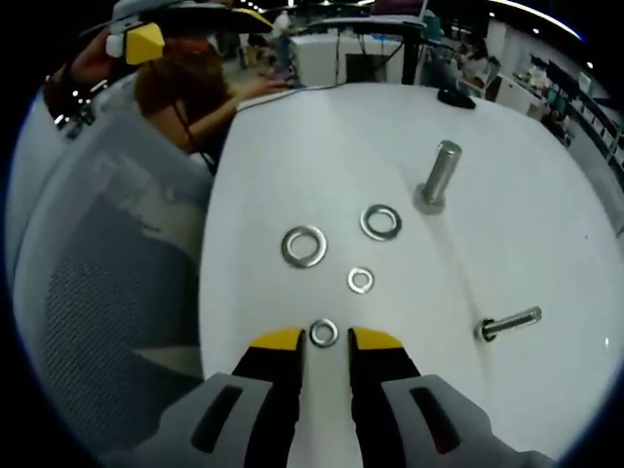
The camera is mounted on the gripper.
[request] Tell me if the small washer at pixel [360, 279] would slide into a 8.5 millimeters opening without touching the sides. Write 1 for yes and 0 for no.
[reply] 0
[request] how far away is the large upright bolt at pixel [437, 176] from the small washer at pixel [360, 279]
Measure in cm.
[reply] 10.1 centimeters
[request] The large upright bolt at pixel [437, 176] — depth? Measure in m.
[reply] 0.140 meters
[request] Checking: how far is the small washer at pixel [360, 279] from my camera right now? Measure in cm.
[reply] 14.5 centimeters
